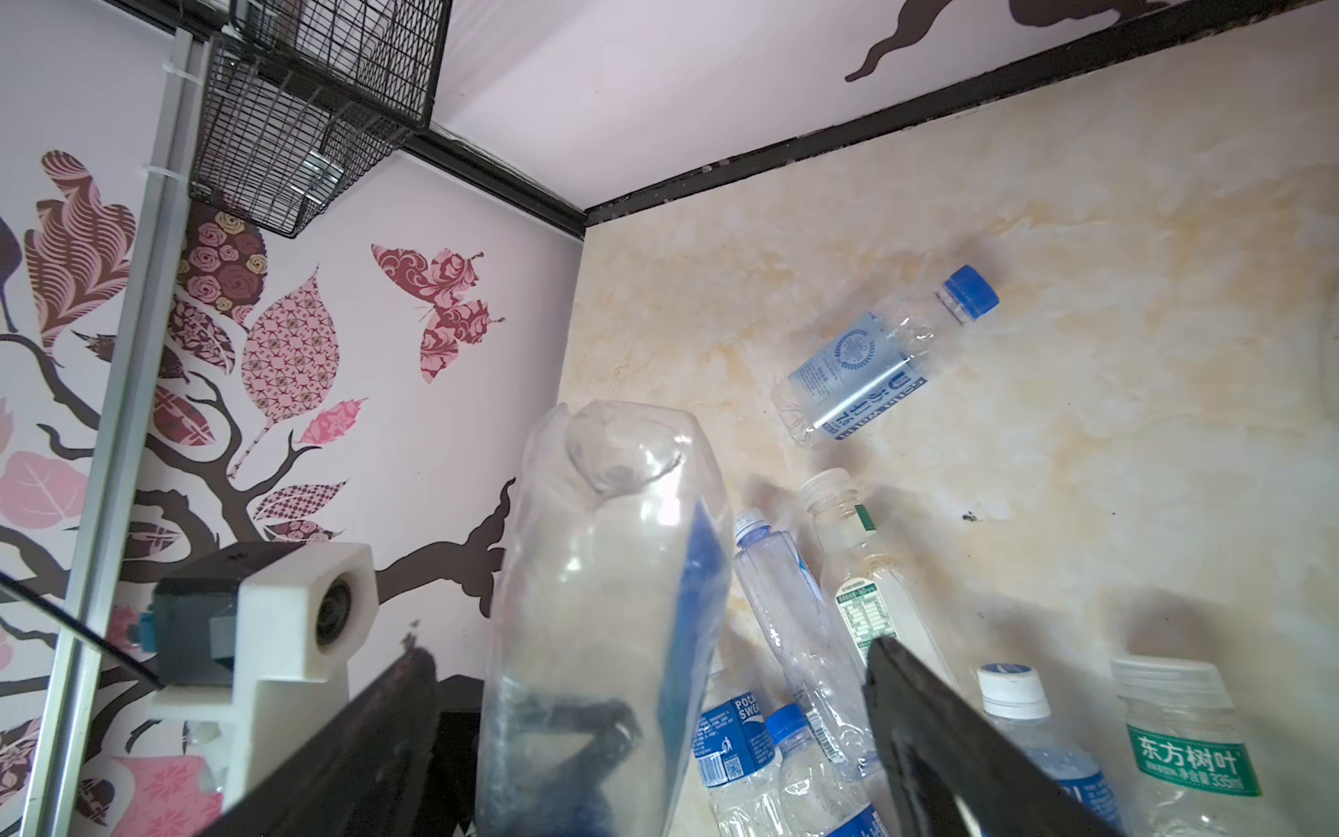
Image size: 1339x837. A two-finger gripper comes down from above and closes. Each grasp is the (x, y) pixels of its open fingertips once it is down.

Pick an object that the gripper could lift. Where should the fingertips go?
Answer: [[949, 323], [1006, 280]]

